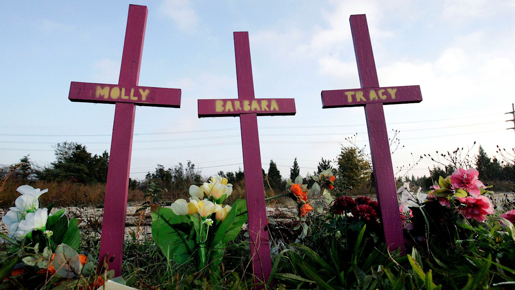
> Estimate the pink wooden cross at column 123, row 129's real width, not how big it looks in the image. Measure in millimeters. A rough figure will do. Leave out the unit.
377
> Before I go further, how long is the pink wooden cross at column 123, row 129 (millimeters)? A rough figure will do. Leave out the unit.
933
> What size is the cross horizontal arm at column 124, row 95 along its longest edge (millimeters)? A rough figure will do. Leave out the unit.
386
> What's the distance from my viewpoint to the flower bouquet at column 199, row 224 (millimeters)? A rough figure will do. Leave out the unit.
935
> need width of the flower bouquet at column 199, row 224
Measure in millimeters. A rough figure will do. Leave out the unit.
299
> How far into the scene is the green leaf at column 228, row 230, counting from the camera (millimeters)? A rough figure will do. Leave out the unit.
986
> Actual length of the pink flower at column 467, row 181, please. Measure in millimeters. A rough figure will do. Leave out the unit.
114
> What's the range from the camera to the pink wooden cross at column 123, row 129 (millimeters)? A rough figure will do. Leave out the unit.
1074
